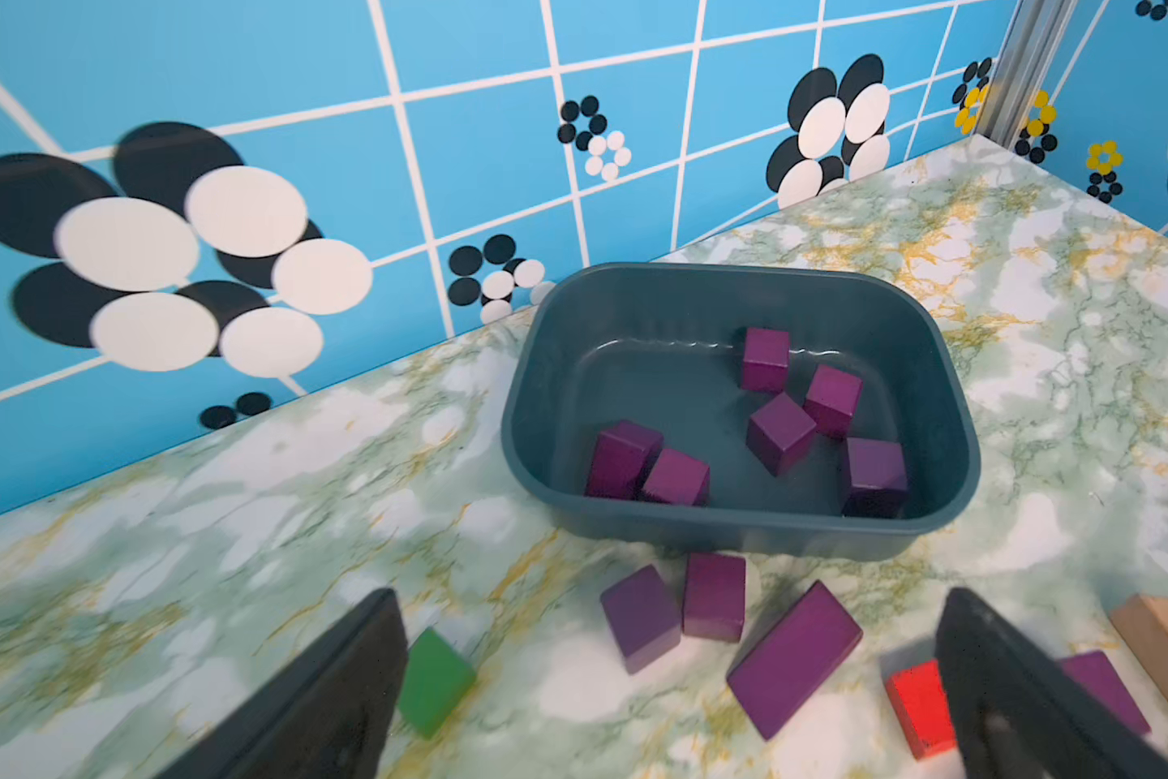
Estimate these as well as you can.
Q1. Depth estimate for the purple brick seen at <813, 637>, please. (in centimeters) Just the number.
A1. 26.0

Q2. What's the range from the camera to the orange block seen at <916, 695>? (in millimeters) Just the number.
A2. 246

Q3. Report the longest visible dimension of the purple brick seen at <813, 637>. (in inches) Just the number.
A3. 2.5

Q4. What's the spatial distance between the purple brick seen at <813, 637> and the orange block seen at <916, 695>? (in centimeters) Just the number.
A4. 4.8

